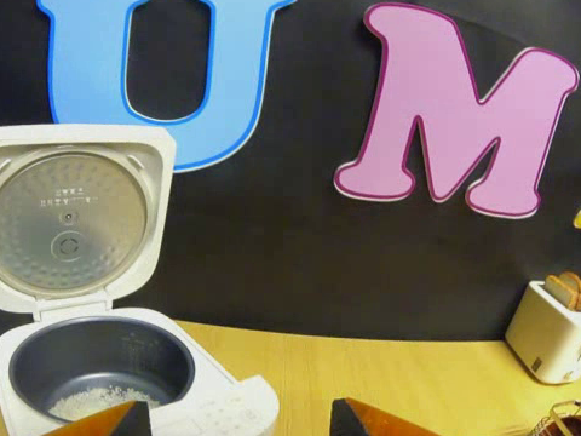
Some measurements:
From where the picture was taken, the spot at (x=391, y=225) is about 56.3 cm away.
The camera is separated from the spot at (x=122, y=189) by 41.2 cm.
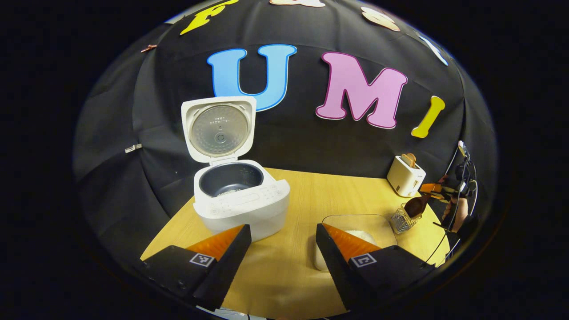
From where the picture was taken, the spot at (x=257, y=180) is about 47.2 cm away.
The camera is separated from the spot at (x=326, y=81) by 39.5 cm.
